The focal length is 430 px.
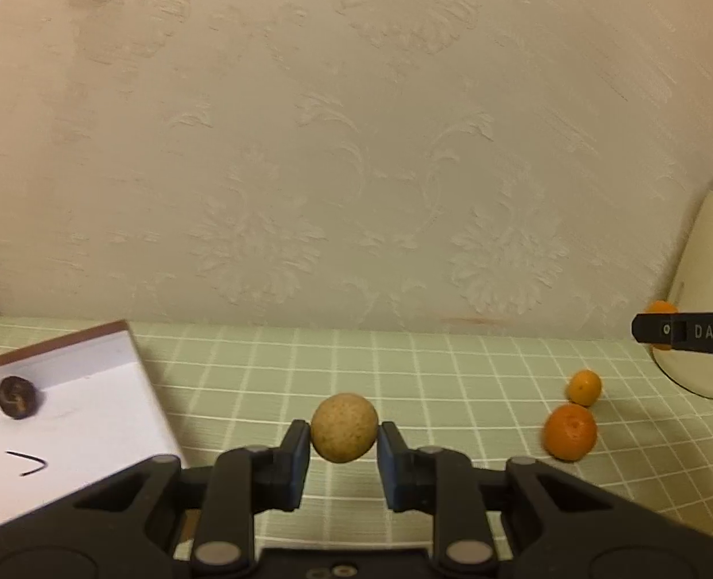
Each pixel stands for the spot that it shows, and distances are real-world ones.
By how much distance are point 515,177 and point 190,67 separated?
33.3 centimetres

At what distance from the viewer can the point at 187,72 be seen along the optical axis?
1.134 feet

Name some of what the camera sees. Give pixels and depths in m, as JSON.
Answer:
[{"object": "tabletop", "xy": [253, 365], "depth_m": 0.370}, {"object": "round tan fruit", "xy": [345, 426], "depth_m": 0.143}, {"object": "dark wrinkled fruit", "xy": [16, 396], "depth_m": 0.262}, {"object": "open shallow box", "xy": [69, 350], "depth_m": 0.313}]

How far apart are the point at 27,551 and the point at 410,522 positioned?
231 mm

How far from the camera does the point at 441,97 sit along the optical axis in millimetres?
367

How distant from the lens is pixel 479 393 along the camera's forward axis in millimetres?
352

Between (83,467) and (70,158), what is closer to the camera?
(83,467)

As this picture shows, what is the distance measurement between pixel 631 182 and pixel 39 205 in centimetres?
66.7

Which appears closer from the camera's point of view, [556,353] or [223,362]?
[223,362]

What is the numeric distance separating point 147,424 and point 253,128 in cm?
27.6

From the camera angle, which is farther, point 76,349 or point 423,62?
point 423,62

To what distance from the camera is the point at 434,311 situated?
45.8 centimetres

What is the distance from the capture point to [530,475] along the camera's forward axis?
0.084 metres

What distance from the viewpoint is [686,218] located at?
1.348 ft

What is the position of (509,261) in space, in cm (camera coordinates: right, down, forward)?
(16.3, -3.2, 43.7)

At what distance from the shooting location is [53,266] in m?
0.414

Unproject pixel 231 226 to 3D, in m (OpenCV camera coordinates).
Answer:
(-0.125, -0.064, 0.412)

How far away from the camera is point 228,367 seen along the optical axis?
36.3cm
